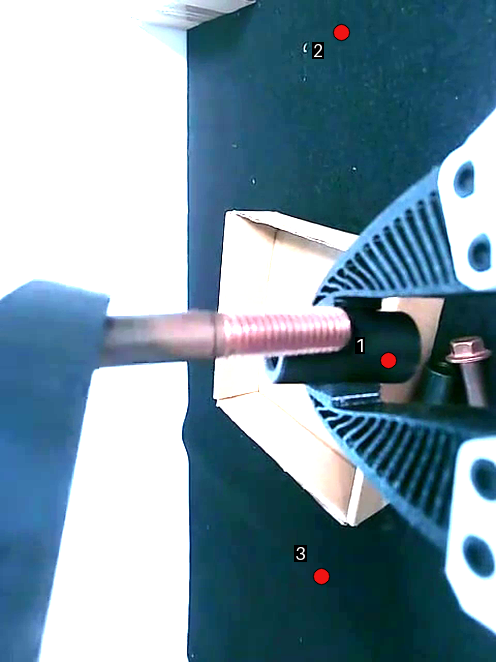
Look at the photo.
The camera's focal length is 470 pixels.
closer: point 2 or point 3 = point 2
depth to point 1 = 11.9 centimetres
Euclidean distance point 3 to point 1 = 32.1 centimetres
